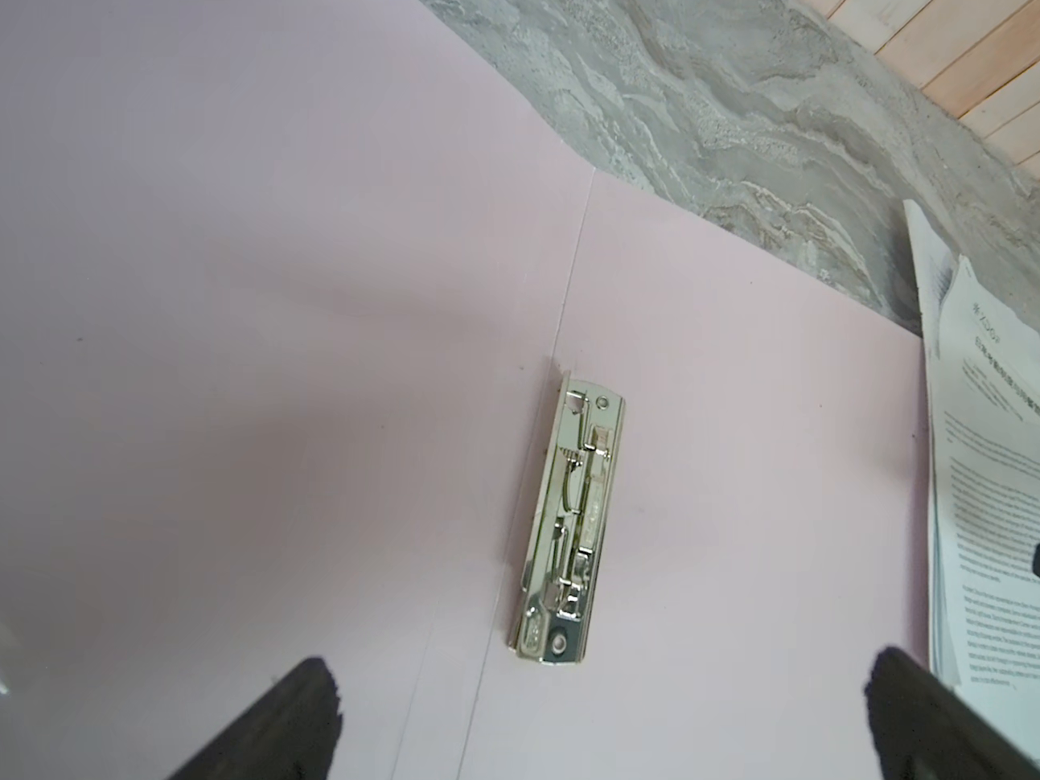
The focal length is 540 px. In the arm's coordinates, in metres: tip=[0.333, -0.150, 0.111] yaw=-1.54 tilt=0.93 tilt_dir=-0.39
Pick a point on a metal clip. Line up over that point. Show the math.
Metal clip: pixel (548, 638)
Where the gripper would land: (442, 645)
Offset right in the picture ~ 0.037 m
Offset up in the picture ~ 0.000 m
Picture right, in the arm's axes = (cos(yaw), sin(yaw)) = (cos(-1.54), sin(-1.54)) = (0.031, -1.000)
Picture up, in the arm's axes = (-sin(yaw), cos(yaw)) = (1.000, 0.031)
Move = offset right * picture right + offset up * picture up = 0.037 * (0.031, -1.000) + 0.000 * (1.000, 0.031) = (0.001, -0.037) m
New position = tip + move = (0.333, -0.150) + (0.001, -0.037) = (0.334, -0.187) m
Distance to move = sqrt(0.001**2 + (-0.037)**2) = 0.037 m
Already lined up (within 0.02 m)? 0.037 >= 0.02, so no
